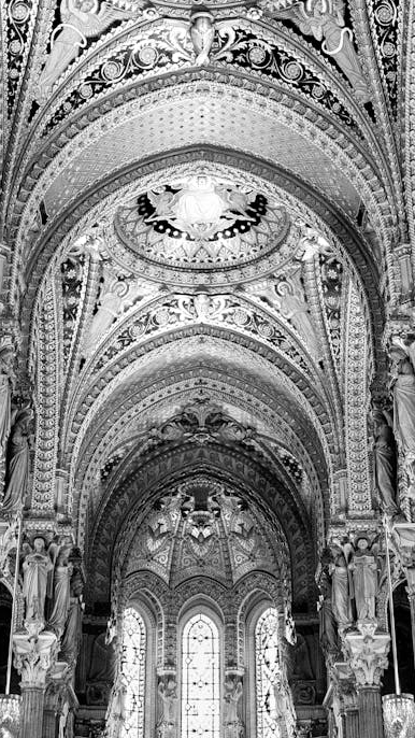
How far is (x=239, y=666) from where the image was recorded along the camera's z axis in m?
37.4

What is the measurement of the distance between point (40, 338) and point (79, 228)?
363 centimetres

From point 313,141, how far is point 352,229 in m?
2.47

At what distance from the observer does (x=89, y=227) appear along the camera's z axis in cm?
2099

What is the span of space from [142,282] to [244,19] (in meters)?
8.55

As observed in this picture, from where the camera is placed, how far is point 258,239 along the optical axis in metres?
24.7

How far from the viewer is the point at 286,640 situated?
109 ft

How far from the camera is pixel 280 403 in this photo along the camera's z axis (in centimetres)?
2922

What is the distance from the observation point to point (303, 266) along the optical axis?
24.3 m

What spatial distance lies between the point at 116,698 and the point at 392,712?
52.5ft

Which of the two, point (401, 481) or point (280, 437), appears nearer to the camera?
point (401, 481)

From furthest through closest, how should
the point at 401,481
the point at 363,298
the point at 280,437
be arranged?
the point at 280,437 → the point at 363,298 → the point at 401,481

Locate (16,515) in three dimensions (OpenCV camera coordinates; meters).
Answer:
(-2.75, 2.10, 18.33)

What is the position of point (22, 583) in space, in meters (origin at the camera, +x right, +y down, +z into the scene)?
(-3.36, 3.86, 23.11)

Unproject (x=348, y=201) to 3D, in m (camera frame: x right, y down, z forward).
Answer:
(2.33, -2.75, 20.52)

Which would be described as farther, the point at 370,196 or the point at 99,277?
the point at 99,277

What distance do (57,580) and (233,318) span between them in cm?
680

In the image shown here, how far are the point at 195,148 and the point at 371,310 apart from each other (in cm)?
409

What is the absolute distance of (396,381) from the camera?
647 inches

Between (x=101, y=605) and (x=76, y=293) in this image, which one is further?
(x=101, y=605)

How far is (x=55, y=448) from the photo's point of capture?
2402 centimetres

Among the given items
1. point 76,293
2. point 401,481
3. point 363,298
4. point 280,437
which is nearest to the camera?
point 401,481

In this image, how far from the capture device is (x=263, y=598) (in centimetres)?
3809
